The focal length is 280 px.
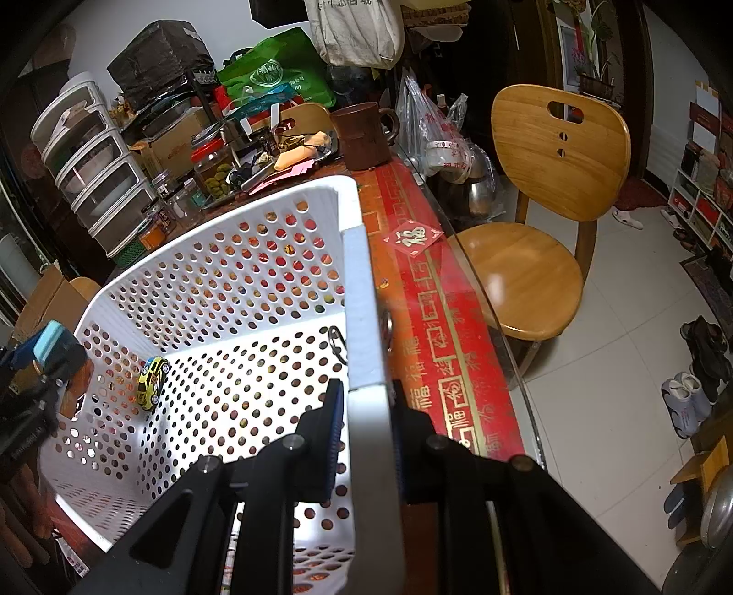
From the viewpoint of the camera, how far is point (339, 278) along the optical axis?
0.217 metres

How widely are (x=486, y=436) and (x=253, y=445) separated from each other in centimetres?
16.9

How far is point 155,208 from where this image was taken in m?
0.543

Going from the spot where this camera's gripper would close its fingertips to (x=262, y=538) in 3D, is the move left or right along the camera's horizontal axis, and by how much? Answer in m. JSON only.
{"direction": "left", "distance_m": 0.023}

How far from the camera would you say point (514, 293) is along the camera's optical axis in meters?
0.665

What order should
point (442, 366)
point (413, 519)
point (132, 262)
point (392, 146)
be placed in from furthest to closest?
point (132, 262)
point (392, 146)
point (442, 366)
point (413, 519)

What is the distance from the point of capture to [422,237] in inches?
11.75

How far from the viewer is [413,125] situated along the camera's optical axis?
24.63 inches

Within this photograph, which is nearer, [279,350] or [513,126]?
[279,350]

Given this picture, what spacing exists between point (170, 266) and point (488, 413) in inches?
10.82

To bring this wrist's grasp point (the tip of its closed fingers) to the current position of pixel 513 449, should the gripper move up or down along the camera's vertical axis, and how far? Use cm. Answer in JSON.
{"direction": "down", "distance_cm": 5.1}

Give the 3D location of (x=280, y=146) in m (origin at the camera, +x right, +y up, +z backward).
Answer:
(-0.215, 0.437, -0.614)

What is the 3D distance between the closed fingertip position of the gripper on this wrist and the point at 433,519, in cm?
10.0

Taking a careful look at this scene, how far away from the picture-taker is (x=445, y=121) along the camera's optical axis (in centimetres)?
60.4

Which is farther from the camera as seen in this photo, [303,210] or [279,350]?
[279,350]

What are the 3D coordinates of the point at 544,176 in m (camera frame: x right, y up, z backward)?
(0.499, 0.382, -0.587)

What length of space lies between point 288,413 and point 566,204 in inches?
31.96

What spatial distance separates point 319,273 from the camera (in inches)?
8.47

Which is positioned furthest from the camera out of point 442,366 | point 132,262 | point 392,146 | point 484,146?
point 484,146

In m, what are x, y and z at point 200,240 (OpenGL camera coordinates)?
(-0.125, 0.057, -0.185)

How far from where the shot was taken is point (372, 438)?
6.4 centimetres

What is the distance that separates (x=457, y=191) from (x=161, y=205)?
0.867 m

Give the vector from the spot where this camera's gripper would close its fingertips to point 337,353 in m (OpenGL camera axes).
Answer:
(-0.021, 0.006, -0.088)

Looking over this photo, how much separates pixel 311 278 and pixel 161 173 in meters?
0.649

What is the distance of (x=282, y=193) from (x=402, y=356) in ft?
0.486

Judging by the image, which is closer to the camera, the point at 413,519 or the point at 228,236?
the point at 413,519

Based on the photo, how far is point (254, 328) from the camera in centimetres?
25.2
